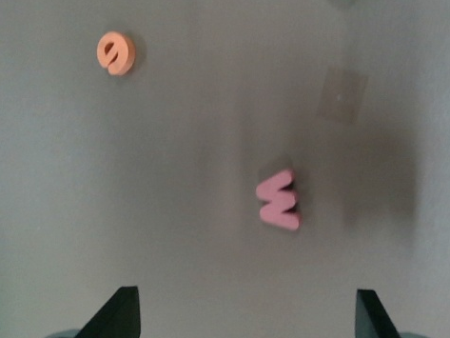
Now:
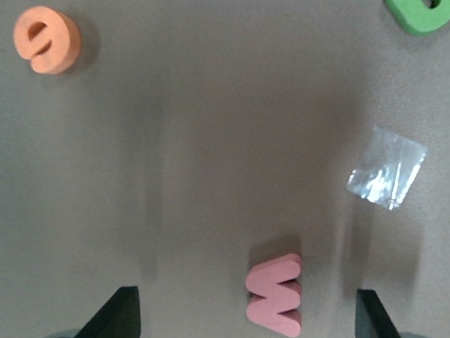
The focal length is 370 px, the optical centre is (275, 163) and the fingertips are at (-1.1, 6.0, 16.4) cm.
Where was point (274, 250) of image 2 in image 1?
[274, 169]
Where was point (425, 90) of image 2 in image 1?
[359, 35]
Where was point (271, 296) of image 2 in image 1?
[275, 200]
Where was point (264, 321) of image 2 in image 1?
[272, 220]
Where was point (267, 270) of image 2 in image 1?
[269, 182]
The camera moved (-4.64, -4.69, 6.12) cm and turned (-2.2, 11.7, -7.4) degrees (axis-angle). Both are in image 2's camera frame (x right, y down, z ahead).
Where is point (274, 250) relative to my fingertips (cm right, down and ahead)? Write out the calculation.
In image 1: (274, 169)
Lens distortion: small
Corrected for the turn = (274, 169) rotated by (2.2, -11.7, 7.4) degrees = (198, 150)
Parallax in y = 150 - 250 = -100 px
Pixels from centre = 150 - 163 = -13 px
Depth = (focal length * move down - pixels from centre * move ahead) / parallax = (370 * (-4.69) - (-13) * 6.12) / (-100) = (-1735.3 - (-79.56)) / (-100) = -1655.74 / (-100) = 16.6 cm
Right of the camera = (x - centre x) * depth / focal length = (274 - 275) * 16.6 / 370 = 0.0 cm
Down from the camera = (y - centre y) * depth / focal length = (250 - 163) * 16.6 / 370 = 3.9 cm
Offset = (right, down, depth) - fingertips = (0.0, 3.9, 16.6) - (-1.1, 6.0, 16.4) = (1.1, -2.1, 0.2) cm
Between the fingers? no
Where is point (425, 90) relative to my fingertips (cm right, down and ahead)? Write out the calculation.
In image 1: (359, 35)
Lens distortion: small
Corrected for the turn = (359, 35) rotated by (2.2, -11.7, 7.4) degrees = (299, 30)
Parallax in x = 299 - 425 = -126 px
Pixels from centre = 299 - 275 = 24 px
Depth = (focal length * move right - pixels from centre * move ahead) / parallax = (370 * (-4.64) - 24 * 6.12) / (-126) = (-1716.8 - 146.88) / (-126) = -1863.68 / (-126) = 14.8 cm
Right of the camera = (x - centre x) * depth / focal length = (425 - 275) * 14.8 / 370 = 6.0 cm
Down from the camera = (y - centre y) * depth / focal length = (90 - 163) * 14.8 / 370 = -2.9 cm
Offset = (right, down, depth) - fingertips = (6.0, -2.9, 14.8) - (-1.1, 6.0, 16.4) = (7.1, -8.9, -1.6) cm
Between the fingers? no
